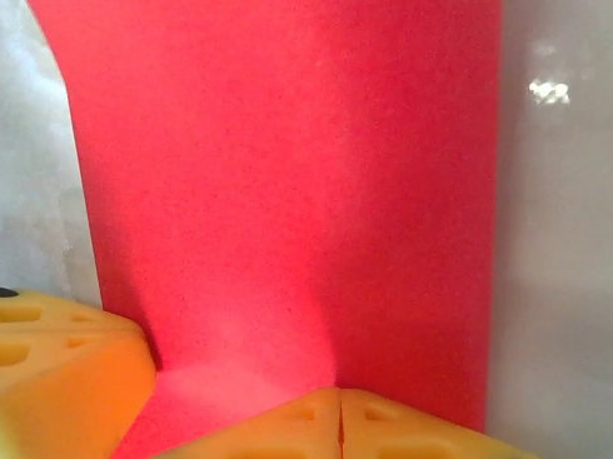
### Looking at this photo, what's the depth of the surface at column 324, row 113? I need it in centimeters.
Looks like 7.2 cm.

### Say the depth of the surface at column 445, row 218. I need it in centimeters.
6.8 cm.

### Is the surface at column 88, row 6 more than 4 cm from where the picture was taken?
Yes.

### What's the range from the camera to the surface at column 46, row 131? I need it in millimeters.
About 114 mm.

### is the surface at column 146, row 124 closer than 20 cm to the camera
Yes.

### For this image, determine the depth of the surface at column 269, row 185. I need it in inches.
That's 3.2 in.

